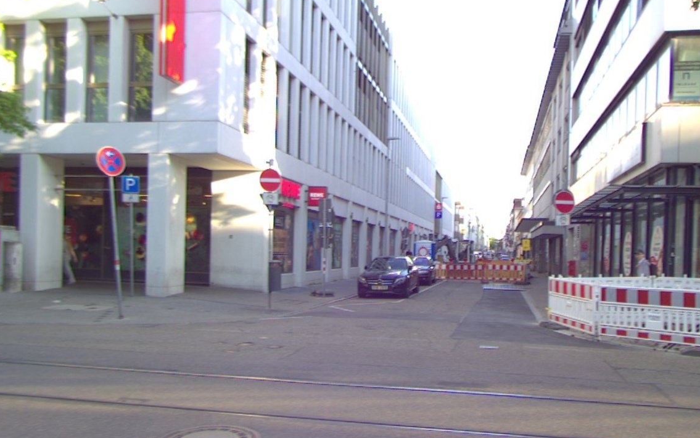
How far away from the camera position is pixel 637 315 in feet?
41.9

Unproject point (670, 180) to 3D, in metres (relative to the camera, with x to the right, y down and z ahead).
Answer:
(7.94, -0.92, 14.64)

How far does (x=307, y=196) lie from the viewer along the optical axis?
23965 mm

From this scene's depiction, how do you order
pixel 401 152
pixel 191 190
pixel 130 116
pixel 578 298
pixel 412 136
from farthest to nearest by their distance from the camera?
pixel 412 136
pixel 401 152
pixel 191 190
pixel 130 116
pixel 578 298

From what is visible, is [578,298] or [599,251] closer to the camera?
[578,298]

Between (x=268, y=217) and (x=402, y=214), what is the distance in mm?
29899

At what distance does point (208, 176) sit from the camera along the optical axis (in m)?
20.5

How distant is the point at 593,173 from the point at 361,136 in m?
14.1

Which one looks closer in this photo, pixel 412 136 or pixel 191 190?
pixel 191 190

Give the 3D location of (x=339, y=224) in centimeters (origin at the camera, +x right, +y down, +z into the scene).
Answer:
(-51, 29, 3116)

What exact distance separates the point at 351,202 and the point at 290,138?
10.1 meters

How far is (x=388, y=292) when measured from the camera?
20912 mm

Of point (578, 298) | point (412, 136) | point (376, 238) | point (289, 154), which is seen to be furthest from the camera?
point (412, 136)

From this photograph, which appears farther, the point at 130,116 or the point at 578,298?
the point at 130,116

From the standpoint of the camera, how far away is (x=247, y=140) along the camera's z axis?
18.8 meters

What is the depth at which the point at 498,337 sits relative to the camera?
11.2 meters

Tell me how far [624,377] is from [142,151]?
542 inches

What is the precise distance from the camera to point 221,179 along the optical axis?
66.8ft

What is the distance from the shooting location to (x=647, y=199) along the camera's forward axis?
15.0 m

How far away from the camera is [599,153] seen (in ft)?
72.8

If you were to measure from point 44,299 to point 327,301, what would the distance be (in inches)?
302

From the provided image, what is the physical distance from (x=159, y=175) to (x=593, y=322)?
38.7 feet

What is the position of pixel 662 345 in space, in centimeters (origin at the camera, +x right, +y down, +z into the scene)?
(639, 249, 1192)
